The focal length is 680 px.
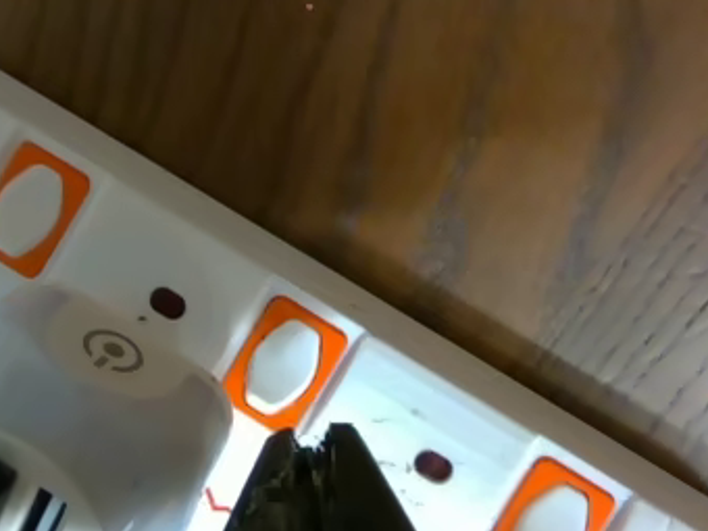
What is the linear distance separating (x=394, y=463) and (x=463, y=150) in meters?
0.059

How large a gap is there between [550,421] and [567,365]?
14 mm

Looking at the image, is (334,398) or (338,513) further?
(334,398)

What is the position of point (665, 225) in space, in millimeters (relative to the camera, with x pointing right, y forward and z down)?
(57, 129, -7)

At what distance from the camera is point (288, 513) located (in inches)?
2.78

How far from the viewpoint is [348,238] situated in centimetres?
13.8

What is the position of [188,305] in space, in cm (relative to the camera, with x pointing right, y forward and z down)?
(-3.0, 12.0, 0.7)

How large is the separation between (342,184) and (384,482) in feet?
0.231

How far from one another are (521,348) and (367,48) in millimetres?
66

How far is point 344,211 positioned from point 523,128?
0.123ft

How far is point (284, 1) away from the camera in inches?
4.96

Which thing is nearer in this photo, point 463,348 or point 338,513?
point 338,513

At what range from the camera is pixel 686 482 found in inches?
5.58

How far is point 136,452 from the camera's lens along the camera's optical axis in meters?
0.094

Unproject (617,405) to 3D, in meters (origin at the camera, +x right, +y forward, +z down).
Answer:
(0.052, 0.140, 0.027)

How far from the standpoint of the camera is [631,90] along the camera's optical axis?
0.407ft

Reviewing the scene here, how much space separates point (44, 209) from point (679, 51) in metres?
0.116

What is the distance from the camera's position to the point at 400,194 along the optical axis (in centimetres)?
13.4

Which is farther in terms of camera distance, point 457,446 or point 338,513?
point 457,446

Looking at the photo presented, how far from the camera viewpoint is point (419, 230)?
0.136m

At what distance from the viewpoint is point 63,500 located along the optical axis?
92mm
